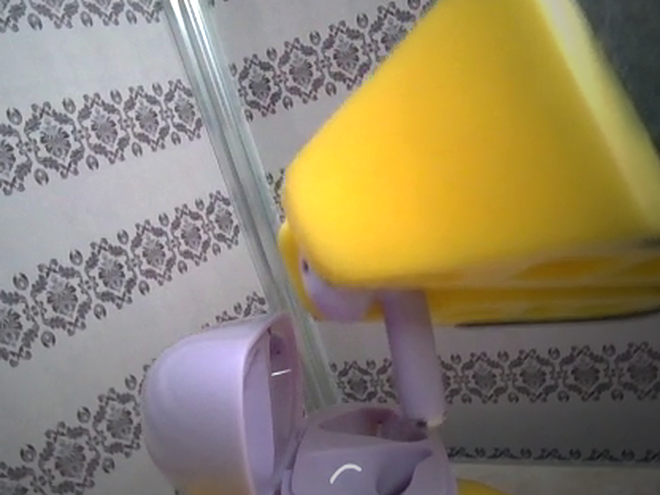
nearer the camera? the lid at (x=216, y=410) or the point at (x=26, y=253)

The lid at (x=216, y=410).

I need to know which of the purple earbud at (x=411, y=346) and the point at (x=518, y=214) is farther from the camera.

The purple earbud at (x=411, y=346).

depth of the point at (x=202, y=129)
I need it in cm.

Approximately 76.7 centimetres.

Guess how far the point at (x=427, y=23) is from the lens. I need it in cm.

Approximately 6.4 centimetres.

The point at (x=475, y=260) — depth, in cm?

Approximately 6.3 centimetres.

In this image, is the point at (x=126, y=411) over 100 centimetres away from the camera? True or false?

False.

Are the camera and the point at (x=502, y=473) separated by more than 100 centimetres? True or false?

False.

